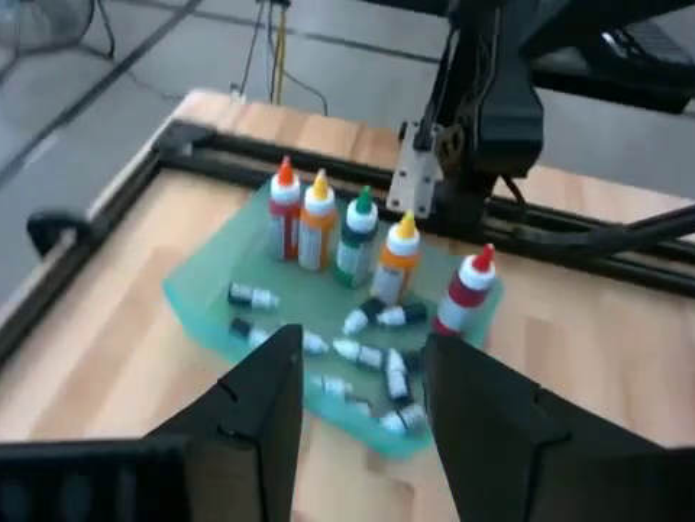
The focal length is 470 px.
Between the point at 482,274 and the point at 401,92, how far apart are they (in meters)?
2.210

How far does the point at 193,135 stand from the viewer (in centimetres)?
60.0

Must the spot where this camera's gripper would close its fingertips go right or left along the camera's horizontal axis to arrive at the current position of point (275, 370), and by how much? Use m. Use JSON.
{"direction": "left", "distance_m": 0.017}

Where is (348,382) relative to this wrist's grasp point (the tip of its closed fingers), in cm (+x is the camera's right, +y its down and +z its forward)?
(-0.5, 8.9, 31.5)

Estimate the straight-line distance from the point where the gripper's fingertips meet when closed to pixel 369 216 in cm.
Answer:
32.2

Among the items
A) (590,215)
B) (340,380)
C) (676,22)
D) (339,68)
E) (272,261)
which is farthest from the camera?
(339,68)

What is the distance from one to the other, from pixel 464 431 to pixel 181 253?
462mm

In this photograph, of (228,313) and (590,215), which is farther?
(590,215)

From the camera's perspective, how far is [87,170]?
1.864 metres

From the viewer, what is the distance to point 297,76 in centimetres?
241.8

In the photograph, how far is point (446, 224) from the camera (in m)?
0.555

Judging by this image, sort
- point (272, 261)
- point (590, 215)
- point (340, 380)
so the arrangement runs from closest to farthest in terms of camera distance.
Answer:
1. point (340, 380)
2. point (272, 261)
3. point (590, 215)

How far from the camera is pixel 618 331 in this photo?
501mm

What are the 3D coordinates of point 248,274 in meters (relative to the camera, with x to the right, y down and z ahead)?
(-0.105, 0.015, 0.489)

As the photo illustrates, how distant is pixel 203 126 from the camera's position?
614mm

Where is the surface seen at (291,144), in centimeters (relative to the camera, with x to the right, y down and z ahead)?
(-7.8, -16.0, 64.6)

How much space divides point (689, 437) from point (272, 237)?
429 millimetres

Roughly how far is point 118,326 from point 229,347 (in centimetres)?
11.3

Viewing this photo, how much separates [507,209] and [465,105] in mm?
172

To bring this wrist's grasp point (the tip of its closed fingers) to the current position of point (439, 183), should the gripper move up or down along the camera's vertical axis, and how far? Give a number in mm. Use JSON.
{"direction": "up", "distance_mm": 113}

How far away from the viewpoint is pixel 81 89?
222.4 cm

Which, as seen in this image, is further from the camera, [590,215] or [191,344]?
[590,215]

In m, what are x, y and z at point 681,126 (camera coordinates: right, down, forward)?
(1.647, -0.663, 2.388)

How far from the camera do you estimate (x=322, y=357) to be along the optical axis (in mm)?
438

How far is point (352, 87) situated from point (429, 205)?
2019mm

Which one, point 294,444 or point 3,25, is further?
point 3,25

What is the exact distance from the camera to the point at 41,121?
2.032 metres
